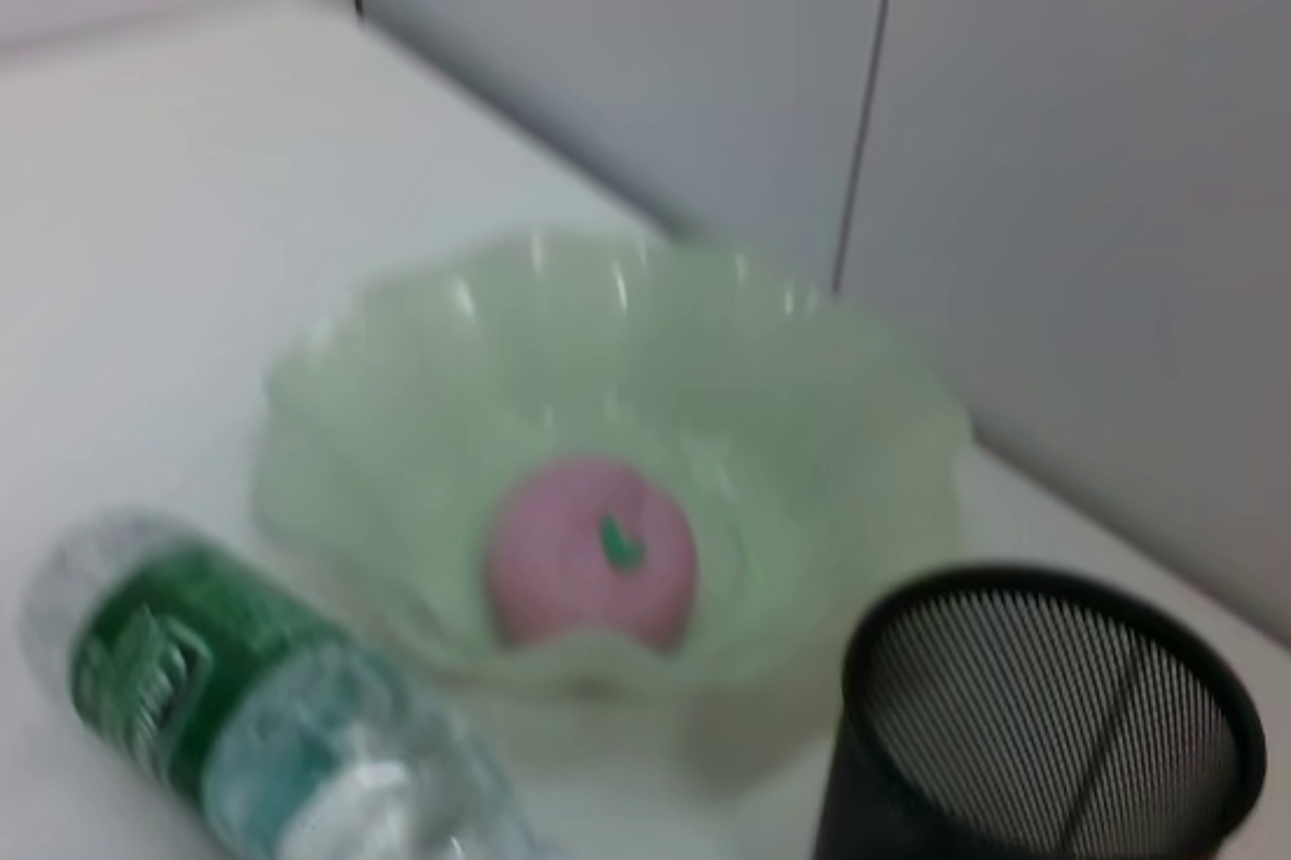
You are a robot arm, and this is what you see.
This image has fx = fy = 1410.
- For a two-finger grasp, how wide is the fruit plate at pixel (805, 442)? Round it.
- It measures about 21 cm.
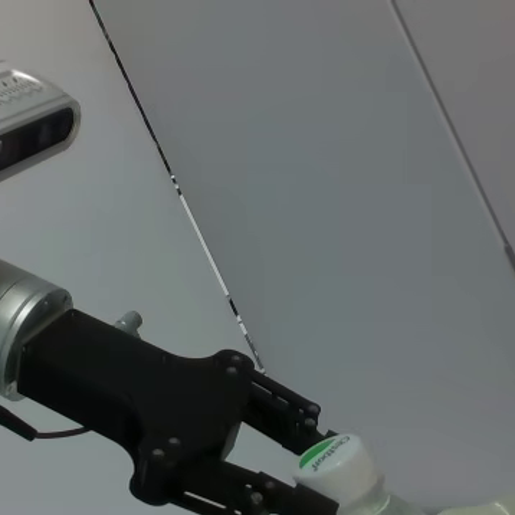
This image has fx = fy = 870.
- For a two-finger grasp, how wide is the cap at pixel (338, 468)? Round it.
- It measures about 3 cm.
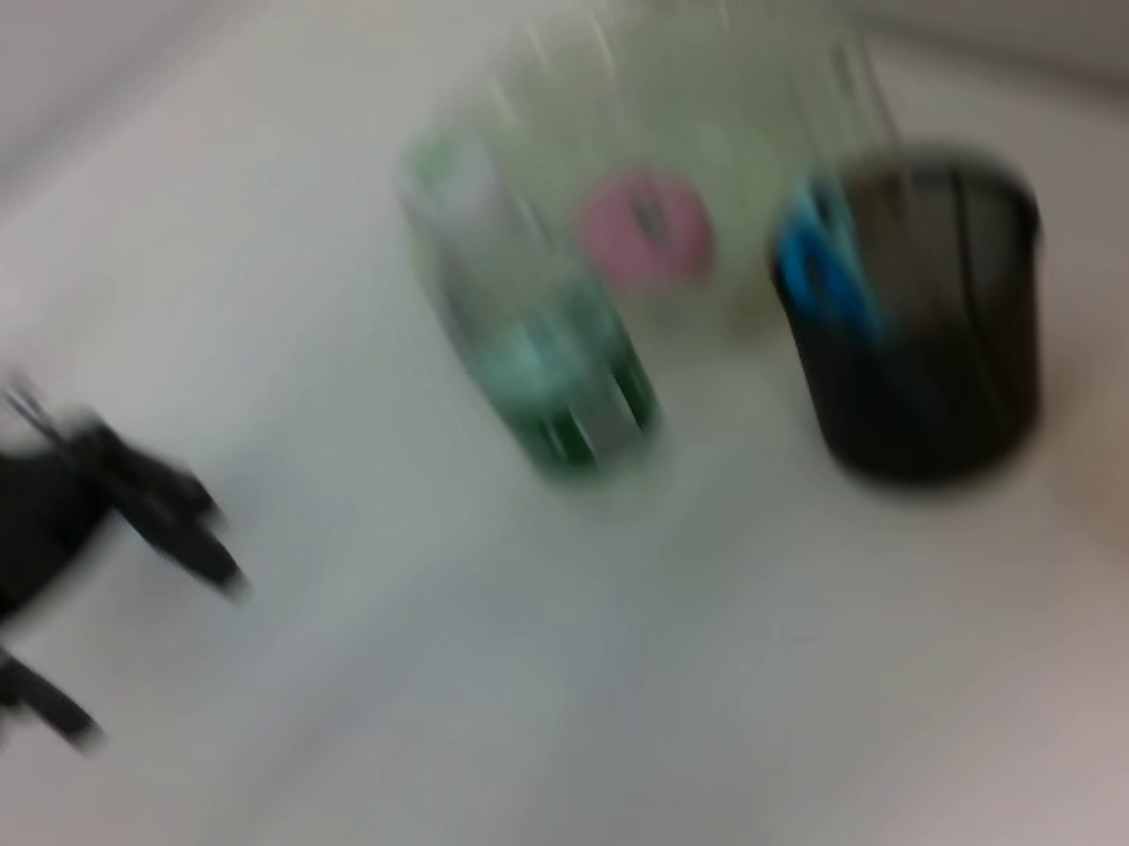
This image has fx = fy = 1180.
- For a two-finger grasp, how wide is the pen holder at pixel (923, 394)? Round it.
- It measures about 8 cm.
